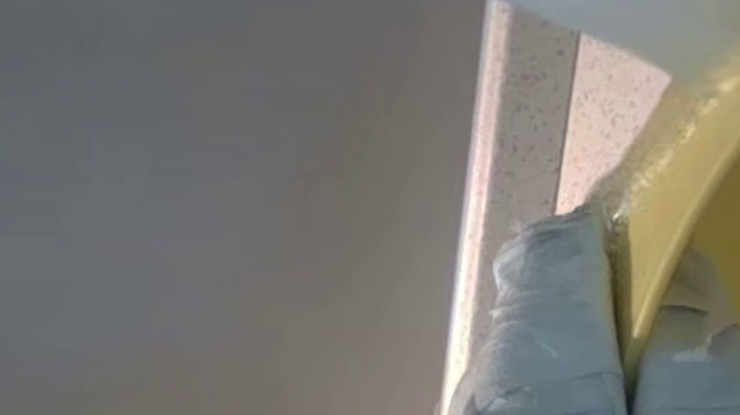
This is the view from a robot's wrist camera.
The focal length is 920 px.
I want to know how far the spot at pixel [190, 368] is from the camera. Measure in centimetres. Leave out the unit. 45.8
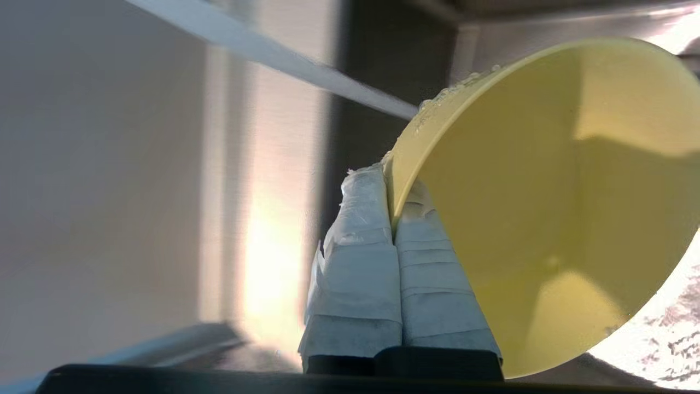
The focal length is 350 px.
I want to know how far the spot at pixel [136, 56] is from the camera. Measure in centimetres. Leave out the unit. 39.1
